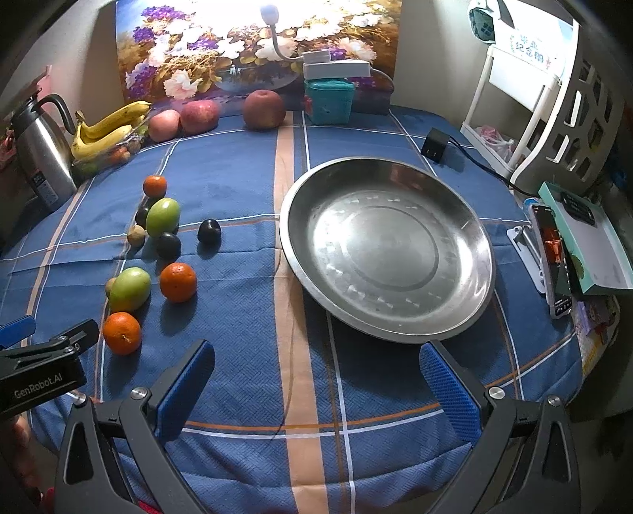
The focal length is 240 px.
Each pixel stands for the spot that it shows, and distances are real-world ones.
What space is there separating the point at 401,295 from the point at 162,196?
33.0cm

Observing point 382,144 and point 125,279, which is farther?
point 382,144

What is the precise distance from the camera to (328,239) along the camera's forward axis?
0.253 m

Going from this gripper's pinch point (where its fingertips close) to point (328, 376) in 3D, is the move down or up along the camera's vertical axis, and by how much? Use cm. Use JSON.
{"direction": "down", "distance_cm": 4.8}

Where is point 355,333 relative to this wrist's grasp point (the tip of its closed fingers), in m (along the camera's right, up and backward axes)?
(0.033, -0.017, -0.073)

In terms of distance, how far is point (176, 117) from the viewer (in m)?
0.342

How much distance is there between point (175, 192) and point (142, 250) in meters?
0.099

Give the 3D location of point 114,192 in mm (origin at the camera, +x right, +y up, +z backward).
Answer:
(-342, 135, -290)

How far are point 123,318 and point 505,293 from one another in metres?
0.411

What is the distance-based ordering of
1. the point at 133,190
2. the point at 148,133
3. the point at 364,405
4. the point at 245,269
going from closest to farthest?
the point at 364,405, the point at 245,269, the point at 133,190, the point at 148,133

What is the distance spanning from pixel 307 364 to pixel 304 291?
0.217ft

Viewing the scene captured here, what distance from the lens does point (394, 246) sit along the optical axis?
0.835 ft

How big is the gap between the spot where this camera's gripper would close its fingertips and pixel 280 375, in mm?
77

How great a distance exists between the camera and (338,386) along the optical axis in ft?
0.587

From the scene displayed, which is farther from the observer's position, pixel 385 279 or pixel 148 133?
pixel 148 133

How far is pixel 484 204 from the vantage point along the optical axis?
310 millimetres

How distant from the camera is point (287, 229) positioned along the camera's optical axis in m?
0.216

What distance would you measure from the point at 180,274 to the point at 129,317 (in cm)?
6.7

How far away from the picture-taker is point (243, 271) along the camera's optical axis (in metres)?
0.228

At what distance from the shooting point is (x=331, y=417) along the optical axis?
165 millimetres

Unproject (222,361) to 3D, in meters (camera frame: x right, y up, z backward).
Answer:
(-0.078, -0.075, -0.184)

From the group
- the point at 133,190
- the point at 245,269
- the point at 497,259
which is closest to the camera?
the point at 245,269

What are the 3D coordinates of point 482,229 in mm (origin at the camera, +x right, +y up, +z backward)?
(197, 50, -234)

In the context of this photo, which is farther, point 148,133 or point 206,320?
point 148,133

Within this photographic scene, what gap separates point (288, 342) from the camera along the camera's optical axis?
0.197m

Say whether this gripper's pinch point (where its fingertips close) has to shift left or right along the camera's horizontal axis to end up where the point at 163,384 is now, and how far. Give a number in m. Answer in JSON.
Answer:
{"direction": "left", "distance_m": 0.056}

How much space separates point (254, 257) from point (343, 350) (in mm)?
123
